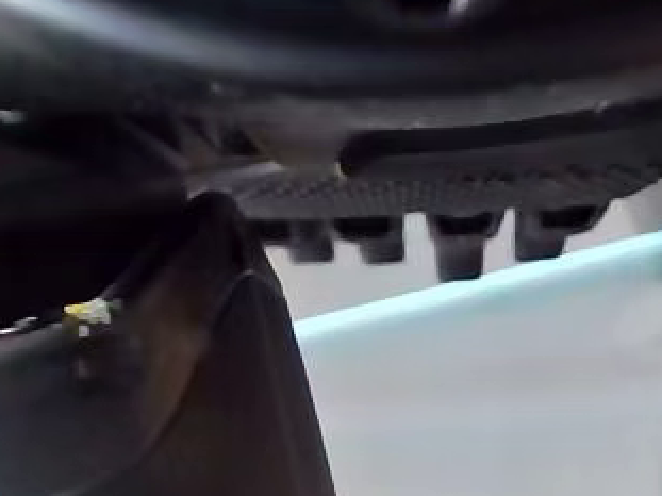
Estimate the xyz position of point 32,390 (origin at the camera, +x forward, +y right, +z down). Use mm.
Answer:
(53, -25, 12)

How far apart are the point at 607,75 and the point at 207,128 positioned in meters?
0.039

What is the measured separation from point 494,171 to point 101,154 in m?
0.044

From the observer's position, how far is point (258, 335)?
70mm

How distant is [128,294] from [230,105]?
0.020m

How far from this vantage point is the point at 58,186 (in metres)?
0.068

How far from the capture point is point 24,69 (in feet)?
0.205

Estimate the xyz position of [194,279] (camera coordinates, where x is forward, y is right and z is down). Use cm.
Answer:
(6.4, -1.3, 0.3)

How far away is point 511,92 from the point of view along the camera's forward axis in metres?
0.059

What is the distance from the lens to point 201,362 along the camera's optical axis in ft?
0.201

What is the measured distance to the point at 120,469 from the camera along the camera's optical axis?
0.177ft

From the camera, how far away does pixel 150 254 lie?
0.064 meters

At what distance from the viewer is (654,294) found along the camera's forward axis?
167mm

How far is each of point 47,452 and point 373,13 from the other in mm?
46

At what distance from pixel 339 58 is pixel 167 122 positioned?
0.069 ft

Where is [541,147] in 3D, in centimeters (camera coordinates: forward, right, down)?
(7.2, 2.3, -1.1)

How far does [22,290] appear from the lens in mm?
68
